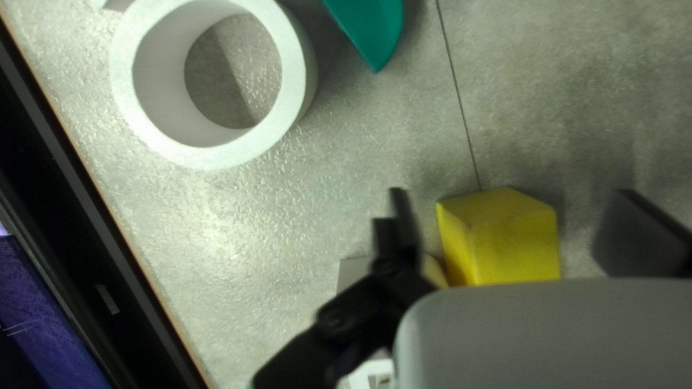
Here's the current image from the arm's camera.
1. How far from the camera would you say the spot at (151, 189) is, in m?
0.183 m.
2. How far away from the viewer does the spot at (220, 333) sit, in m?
0.208 m.
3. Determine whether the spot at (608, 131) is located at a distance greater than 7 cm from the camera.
Yes.
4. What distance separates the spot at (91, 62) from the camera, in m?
0.165 m.
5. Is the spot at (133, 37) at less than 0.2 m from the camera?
Yes.
